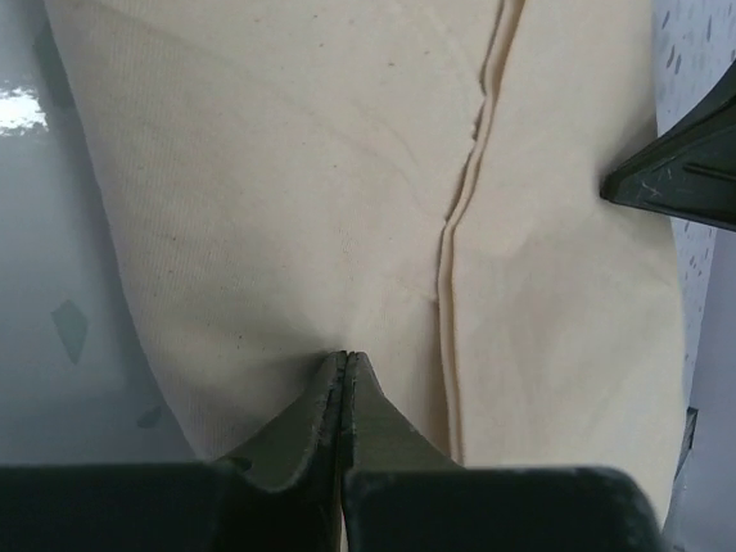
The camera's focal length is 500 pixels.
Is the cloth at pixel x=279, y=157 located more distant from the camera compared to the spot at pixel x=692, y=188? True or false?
false

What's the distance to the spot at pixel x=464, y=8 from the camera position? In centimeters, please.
17.2

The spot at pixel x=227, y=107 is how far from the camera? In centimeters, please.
11.4

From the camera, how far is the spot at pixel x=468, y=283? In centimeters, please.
18.8

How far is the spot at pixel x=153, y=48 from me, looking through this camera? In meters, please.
0.099

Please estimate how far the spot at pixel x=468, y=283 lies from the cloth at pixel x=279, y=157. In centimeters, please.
9.2

